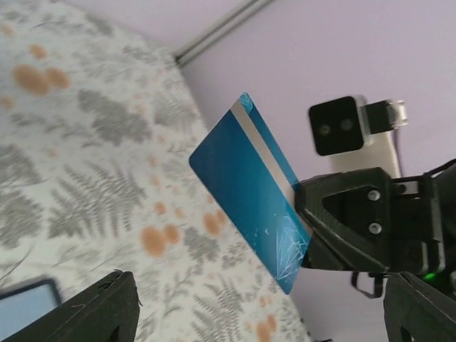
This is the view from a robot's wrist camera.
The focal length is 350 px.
- the light blue card at (236, 160) range from camera: 157mm.
- the light blue card at (236, 160) above/below tool axis (wrist cam): Up 7mm.
- the light blue card at (236, 160) L-R distance from jaws: Left 12mm.
